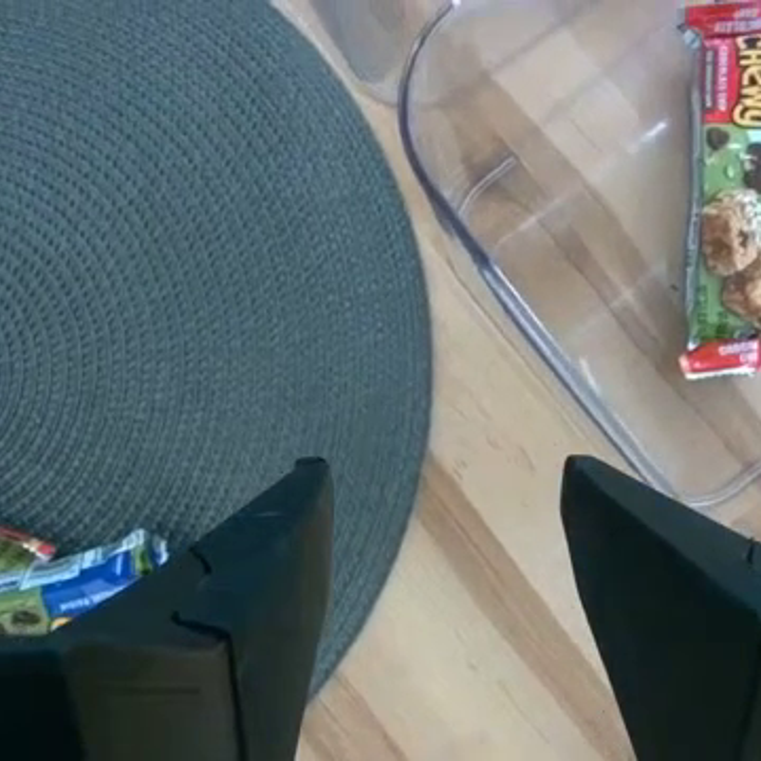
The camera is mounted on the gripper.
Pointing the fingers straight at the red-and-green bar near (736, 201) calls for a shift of 4 inches to the right and 1 inch up.
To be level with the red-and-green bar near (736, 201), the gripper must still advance 5 inches.
